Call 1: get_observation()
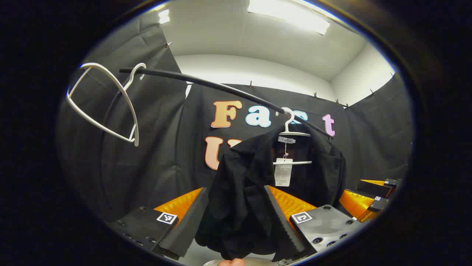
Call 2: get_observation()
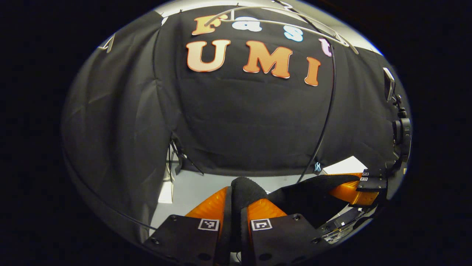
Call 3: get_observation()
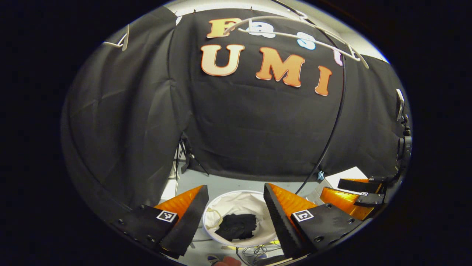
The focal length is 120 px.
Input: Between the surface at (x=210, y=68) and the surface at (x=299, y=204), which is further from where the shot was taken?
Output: surface at (x=210, y=68)
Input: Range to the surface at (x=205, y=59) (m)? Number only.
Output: 0.66
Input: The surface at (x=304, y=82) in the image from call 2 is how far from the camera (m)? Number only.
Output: 0.67
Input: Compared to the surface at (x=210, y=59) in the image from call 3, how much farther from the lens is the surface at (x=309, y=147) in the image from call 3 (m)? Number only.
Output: 0.18
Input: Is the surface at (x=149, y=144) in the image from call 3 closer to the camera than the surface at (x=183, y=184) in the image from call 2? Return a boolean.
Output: True
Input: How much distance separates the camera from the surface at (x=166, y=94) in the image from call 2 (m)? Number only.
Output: 0.71
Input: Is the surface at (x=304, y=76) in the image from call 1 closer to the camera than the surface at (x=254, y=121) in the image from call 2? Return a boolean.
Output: False
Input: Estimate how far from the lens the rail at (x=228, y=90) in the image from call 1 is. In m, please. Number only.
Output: 0.27
